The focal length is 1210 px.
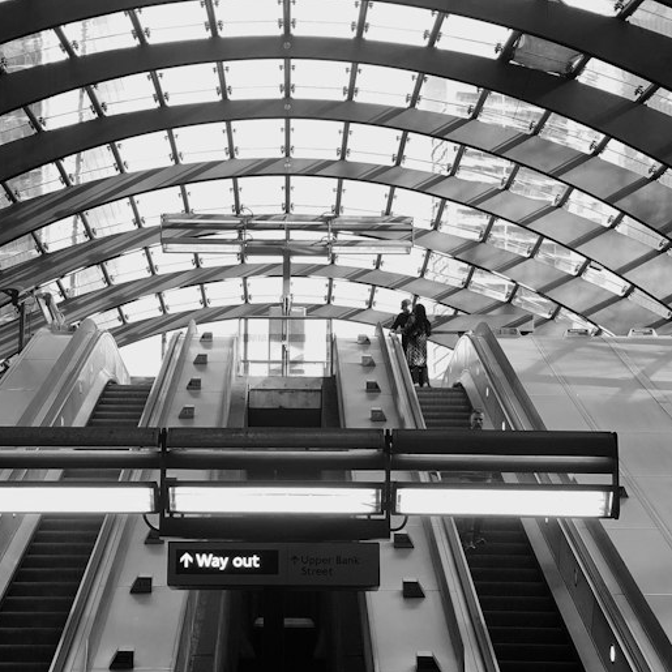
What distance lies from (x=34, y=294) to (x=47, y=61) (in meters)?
5.14

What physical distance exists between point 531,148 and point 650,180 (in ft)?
10.5

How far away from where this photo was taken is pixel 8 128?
29.1 m

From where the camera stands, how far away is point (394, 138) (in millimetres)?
35486

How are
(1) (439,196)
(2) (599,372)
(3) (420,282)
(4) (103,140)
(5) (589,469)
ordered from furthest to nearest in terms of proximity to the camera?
1. (3) (420,282)
2. (1) (439,196)
3. (4) (103,140)
4. (2) (599,372)
5. (5) (589,469)

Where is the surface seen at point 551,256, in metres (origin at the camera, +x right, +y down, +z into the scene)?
(6.80, -2.47, 39.11)

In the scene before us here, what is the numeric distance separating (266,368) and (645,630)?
14942 mm

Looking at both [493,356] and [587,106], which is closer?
[493,356]

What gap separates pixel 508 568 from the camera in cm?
1471

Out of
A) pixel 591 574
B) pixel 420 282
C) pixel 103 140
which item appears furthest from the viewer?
pixel 420 282

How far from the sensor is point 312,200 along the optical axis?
131 ft

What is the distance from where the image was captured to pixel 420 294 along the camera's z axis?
4595 centimetres

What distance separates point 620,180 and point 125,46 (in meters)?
12.2

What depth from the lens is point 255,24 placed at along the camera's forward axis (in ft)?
94.3

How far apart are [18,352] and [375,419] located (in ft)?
25.9

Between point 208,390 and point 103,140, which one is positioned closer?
point 208,390

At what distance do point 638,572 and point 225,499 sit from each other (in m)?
6.47

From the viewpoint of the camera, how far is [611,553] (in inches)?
483

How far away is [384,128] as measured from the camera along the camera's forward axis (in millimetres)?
34605

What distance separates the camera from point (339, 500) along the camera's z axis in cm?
733

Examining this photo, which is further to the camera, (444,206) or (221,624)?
(444,206)

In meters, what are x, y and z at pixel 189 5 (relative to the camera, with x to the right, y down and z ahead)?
(-3.28, -7.32, 27.73)

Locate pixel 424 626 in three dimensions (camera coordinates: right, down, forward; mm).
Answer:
(886, 2888, 11834)
